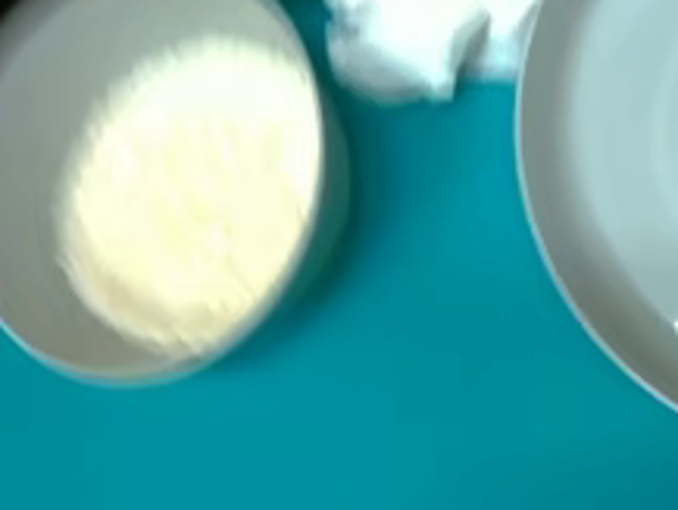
Between the surface at (632, 383) and the surface at (164, 35), the lens is nearest to the surface at (632, 383).
The camera is separated from the surface at (420, 367) by 304 millimeters.
The distance between the camera and the surface at (239, 427) comes out to 327 millimeters.
The distance from the camera to the surface at (542, 452) is 285 millimeters.
From the viewpoint of this photo, the surface at (457, 411) is 297 millimeters away.
